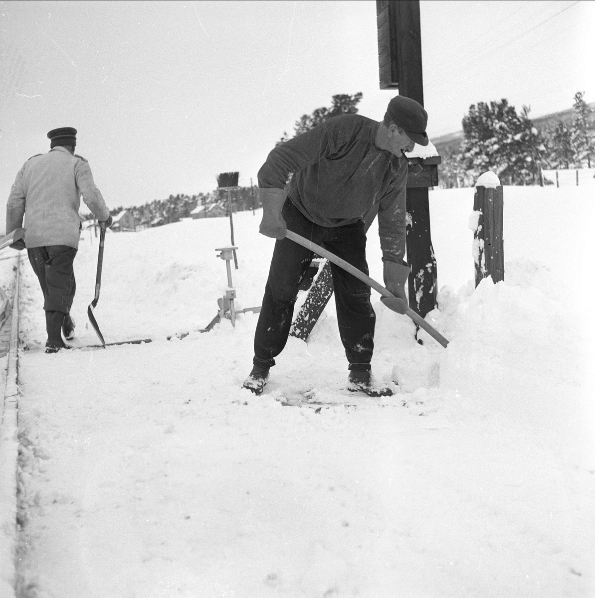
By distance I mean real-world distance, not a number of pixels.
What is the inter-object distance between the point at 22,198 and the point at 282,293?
2537 mm

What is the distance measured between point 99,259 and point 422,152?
2907mm

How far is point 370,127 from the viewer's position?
2684mm

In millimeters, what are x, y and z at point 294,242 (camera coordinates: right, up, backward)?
(-20, 322, -2914)

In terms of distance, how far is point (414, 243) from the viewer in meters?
3.67

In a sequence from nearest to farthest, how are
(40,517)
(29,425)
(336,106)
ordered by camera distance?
(40,517) < (29,425) < (336,106)

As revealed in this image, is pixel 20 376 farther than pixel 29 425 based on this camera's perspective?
Yes

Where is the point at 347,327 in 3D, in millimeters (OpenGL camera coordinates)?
(305, -172, -3131)

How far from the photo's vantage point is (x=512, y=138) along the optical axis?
53.9m

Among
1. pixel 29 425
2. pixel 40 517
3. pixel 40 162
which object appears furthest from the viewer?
pixel 40 162

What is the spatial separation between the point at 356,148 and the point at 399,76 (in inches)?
49.5

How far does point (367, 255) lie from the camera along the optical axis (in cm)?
941

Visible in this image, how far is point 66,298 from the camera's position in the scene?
4309 mm

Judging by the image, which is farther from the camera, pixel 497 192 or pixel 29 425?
pixel 497 192

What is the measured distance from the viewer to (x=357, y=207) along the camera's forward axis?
9.32 ft

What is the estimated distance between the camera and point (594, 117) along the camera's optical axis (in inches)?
289

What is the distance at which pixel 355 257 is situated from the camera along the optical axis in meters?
3.07

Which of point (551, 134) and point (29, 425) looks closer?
point (29, 425)

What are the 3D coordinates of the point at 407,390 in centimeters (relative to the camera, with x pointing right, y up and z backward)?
(65, -54, -303)

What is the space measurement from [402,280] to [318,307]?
3.48 ft

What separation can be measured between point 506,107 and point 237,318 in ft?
193

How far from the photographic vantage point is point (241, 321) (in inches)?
189

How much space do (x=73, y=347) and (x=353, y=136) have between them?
3.03 m
